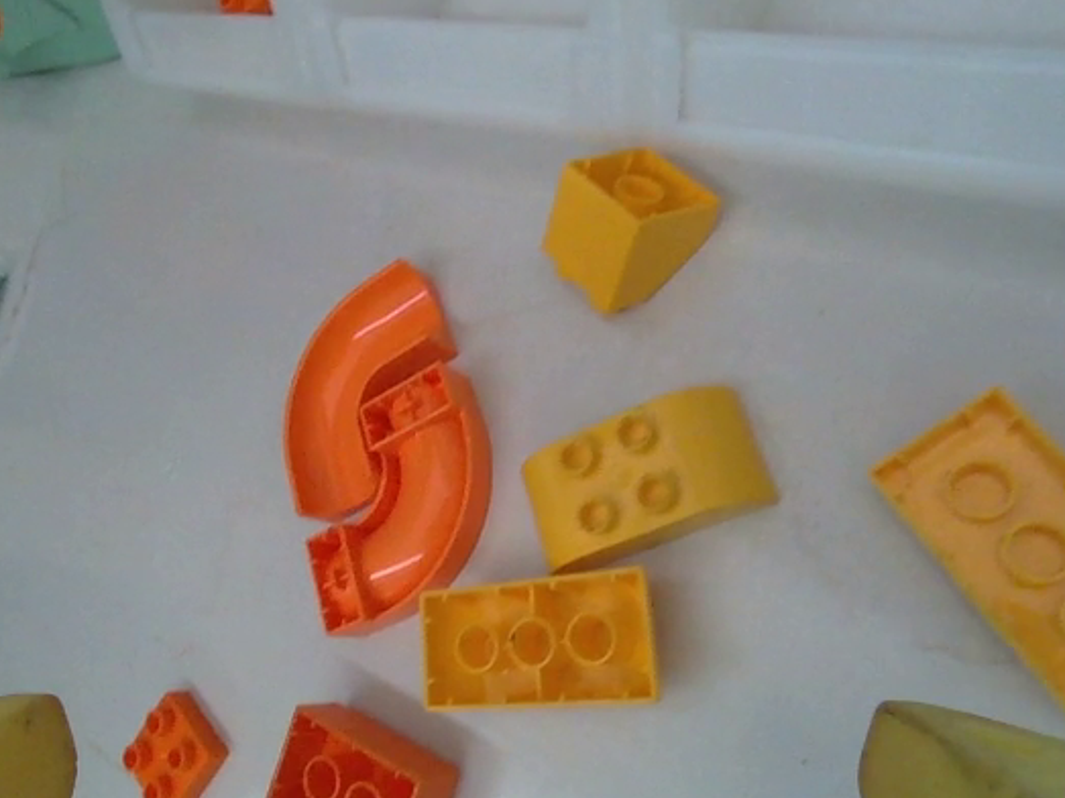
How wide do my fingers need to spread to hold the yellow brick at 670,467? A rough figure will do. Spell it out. thirty-two millimetres
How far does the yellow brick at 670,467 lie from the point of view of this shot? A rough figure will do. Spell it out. one hundred ninety-five millimetres
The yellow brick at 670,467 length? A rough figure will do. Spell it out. fifty-eight millimetres
